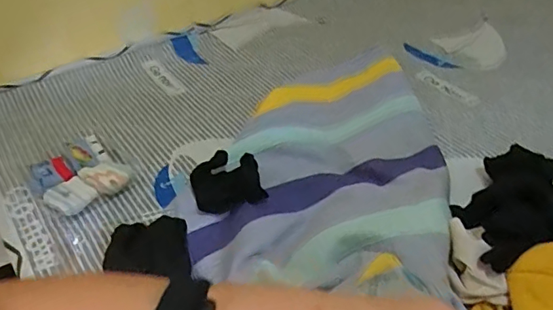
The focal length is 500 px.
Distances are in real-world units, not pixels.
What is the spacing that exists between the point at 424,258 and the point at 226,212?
0.235 metres

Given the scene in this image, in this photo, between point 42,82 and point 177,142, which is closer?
point 177,142

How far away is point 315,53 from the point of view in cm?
94.1

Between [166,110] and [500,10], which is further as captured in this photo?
[500,10]

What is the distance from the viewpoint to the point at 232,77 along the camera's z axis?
887 millimetres

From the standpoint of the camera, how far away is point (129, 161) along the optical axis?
2.268ft

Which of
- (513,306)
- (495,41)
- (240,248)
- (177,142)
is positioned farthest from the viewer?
(495,41)

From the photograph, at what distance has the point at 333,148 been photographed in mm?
701

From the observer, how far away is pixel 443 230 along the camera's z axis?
1.805 ft

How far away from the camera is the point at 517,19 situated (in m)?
1.072

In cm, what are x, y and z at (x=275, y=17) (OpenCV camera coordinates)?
(-0.2, -29.4, 105.9)

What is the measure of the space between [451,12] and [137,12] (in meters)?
0.701

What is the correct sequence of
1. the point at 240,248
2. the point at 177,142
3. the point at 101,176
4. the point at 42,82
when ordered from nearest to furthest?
1. the point at 240,248
2. the point at 101,176
3. the point at 177,142
4. the point at 42,82

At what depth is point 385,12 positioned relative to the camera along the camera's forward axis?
1.044m

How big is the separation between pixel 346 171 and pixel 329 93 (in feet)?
0.603

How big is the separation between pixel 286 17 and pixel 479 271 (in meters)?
0.704

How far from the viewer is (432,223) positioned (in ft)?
1.809

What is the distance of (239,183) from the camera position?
621 mm

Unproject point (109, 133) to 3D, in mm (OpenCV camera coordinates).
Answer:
(-255, -32, 757)

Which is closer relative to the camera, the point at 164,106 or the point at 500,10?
the point at 164,106

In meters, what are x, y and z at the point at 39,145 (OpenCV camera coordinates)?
(-0.370, -0.015, 0.778)

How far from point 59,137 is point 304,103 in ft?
1.260

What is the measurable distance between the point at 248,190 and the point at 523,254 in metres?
0.311
